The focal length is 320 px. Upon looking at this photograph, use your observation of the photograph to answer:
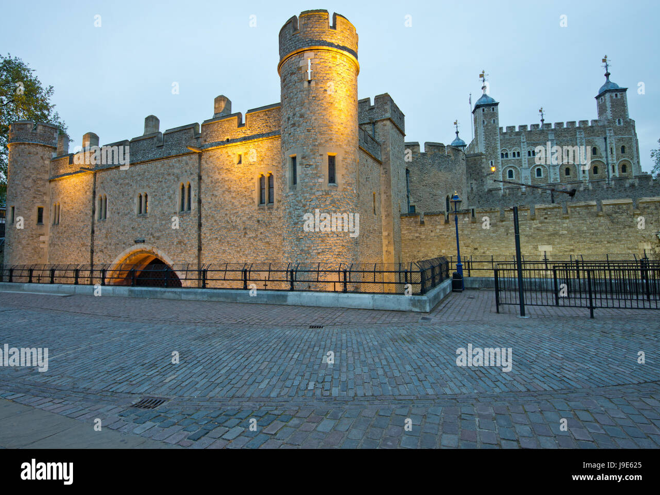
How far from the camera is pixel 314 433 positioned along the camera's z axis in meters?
3.04

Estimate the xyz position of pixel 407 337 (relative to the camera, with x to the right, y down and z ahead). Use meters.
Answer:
(1.58, 1.85, 6.51)

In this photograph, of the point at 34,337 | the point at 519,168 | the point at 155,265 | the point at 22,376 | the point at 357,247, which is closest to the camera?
the point at 22,376

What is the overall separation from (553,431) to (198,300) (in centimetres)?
1165

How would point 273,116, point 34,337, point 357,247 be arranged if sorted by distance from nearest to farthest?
1. point 34,337
2. point 357,247
3. point 273,116

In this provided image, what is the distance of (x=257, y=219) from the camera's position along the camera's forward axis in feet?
54.5

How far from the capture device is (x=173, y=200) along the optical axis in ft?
62.7

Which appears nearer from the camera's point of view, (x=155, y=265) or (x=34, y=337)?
(x=34, y=337)

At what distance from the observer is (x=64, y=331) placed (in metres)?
7.56

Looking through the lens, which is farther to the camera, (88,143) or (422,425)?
(88,143)

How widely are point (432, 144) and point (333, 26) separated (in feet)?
48.3

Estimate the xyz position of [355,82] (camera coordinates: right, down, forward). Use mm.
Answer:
(1148, -7529, 14463)

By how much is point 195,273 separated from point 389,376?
51.2 feet

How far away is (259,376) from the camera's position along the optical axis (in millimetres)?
4543

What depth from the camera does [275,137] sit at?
1642 centimetres

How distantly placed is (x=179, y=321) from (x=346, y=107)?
10760 mm

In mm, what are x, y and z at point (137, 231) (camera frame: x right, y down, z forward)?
(-12099, -1030, 20060)

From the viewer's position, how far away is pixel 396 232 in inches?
825

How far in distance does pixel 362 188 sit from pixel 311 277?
674cm

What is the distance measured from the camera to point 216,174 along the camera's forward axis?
17851 mm

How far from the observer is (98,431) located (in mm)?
3138

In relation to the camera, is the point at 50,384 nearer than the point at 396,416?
No

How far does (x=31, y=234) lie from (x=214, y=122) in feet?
56.4
